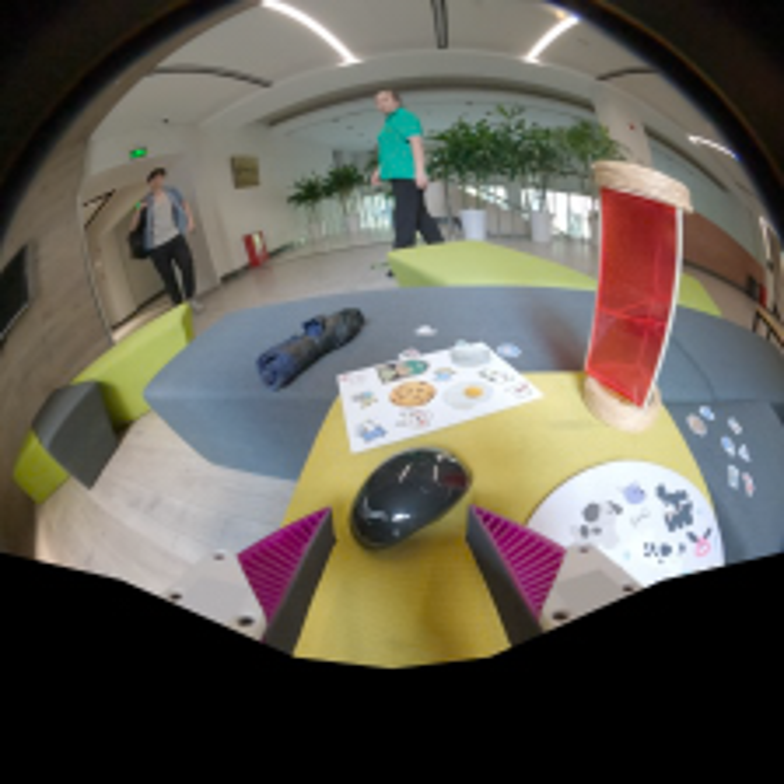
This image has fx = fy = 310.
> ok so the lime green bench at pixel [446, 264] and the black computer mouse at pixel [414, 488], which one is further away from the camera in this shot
lime green bench
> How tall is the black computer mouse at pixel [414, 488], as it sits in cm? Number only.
3
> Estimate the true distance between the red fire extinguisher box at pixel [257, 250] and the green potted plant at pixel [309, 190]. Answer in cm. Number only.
180
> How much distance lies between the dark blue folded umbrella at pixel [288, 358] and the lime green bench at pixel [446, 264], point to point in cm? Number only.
71
